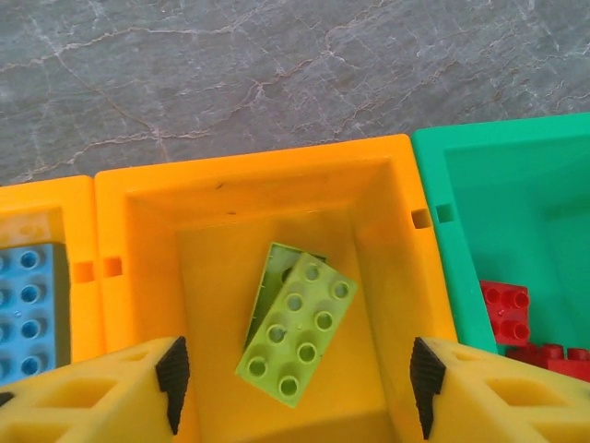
If the green bin seen at x=498, y=134 gets towed away from the middle of the image, which side goes last, right or left?
left
Swinging the camera to the left, is the green bin seen at x=498, y=134 lost from view earlier or later than the middle of the current shot?
earlier
